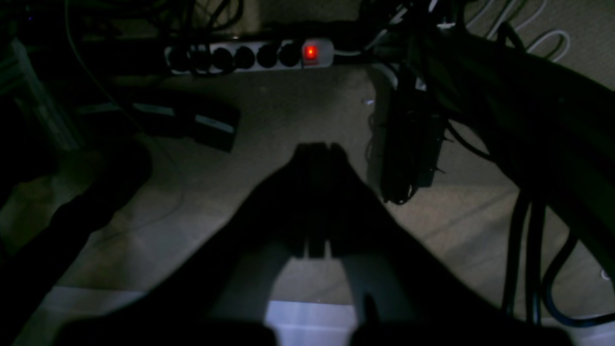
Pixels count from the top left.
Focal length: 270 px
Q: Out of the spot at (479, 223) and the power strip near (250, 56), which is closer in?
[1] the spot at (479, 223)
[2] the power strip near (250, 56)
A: [2]
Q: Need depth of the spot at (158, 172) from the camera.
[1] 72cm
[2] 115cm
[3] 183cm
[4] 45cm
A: [1]
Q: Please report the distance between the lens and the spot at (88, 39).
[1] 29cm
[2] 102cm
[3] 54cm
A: [3]
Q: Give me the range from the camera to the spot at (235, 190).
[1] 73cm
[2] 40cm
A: [1]
